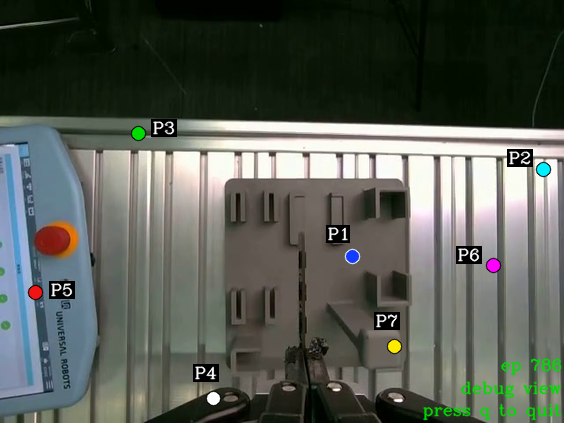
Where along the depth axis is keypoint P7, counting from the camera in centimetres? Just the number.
26.3
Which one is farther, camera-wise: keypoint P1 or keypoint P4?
keypoint P1
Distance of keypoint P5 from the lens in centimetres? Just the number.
35.6
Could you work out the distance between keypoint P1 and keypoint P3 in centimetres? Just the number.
28.5
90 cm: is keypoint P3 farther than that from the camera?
No.
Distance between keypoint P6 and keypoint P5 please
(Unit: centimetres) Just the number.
51.5
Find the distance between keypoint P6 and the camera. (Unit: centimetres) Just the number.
41.8
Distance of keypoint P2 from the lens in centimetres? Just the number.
42.5
